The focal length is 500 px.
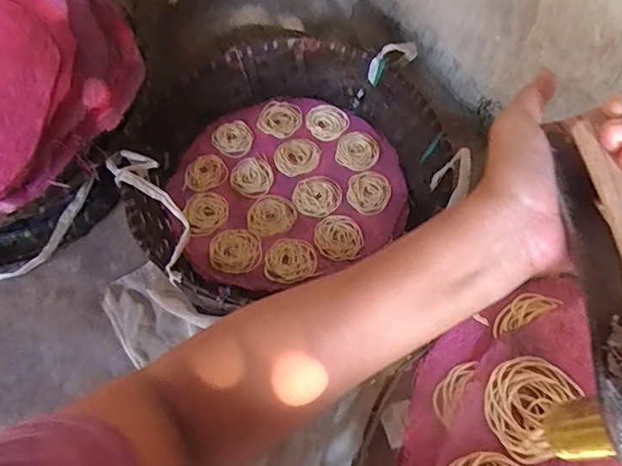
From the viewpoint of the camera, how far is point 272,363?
27.4 centimetres

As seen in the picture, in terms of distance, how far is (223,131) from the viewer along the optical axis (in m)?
0.808

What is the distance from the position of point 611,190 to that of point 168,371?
10.06 inches

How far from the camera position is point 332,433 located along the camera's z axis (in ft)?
1.310

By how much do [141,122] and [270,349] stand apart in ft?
1.840

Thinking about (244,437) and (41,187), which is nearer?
(244,437)

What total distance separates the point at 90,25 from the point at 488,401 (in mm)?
669

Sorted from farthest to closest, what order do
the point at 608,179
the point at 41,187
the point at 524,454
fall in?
the point at 41,187 → the point at 524,454 → the point at 608,179

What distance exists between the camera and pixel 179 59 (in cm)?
102.3

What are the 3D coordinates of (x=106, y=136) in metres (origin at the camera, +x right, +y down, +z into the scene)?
(-0.271, -0.128, 0.662)

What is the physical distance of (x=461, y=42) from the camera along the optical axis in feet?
2.491

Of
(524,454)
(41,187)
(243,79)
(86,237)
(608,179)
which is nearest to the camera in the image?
(608,179)

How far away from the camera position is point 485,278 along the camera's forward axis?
27.7 cm

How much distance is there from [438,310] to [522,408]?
0.141m

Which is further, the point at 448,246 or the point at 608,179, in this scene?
the point at 448,246

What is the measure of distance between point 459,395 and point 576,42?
465mm

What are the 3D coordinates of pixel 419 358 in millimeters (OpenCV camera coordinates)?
(85, 97, 383)

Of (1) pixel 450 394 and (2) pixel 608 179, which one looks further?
(1) pixel 450 394

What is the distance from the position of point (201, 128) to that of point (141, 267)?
0.850 feet

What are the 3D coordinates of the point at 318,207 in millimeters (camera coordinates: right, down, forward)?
(12, -37, 735)

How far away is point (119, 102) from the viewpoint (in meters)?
0.660

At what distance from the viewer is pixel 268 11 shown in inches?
38.90

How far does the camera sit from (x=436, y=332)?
28.6cm
